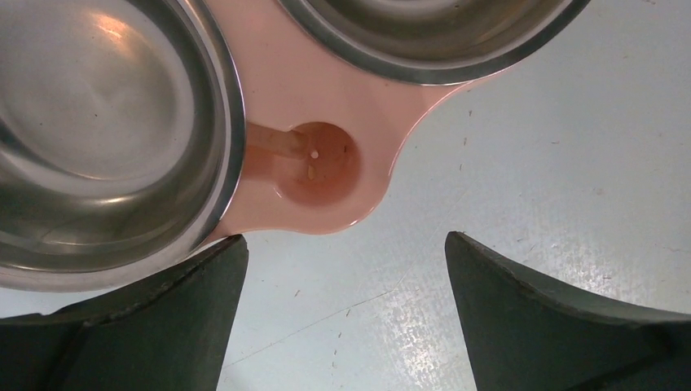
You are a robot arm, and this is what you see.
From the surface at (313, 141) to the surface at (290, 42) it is 3.8 centimetres.
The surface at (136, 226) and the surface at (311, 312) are 12.0 centimetres apart.
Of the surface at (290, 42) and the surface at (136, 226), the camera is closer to the surface at (290, 42).
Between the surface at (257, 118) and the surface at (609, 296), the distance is 28.7 centimetres.
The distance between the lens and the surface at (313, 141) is 13.8 centimetres.
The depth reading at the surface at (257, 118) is 12.0 centimetres.
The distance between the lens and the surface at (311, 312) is 22.2 centimetres.
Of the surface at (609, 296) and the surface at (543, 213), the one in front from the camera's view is the surface at (543, 213).
